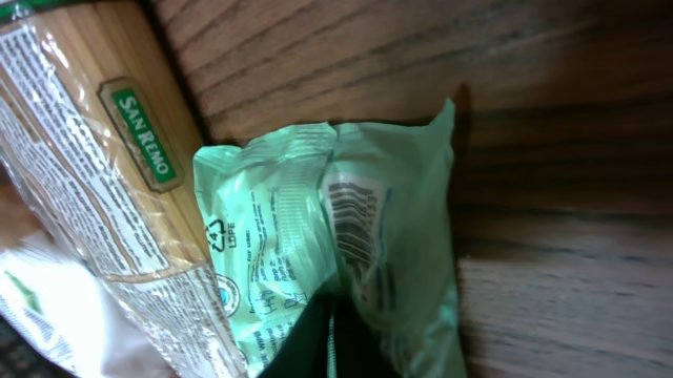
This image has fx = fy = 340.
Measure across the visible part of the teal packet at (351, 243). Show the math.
Real span: about 6.6 cm
Edges: (210, 250), (449, 239)
Span in the image = sqrt((449 - 210)^2 + (250 - 239)^2) = 239 px
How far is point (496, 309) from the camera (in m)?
0.09
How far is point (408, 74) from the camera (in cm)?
7.4
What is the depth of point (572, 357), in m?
0.09
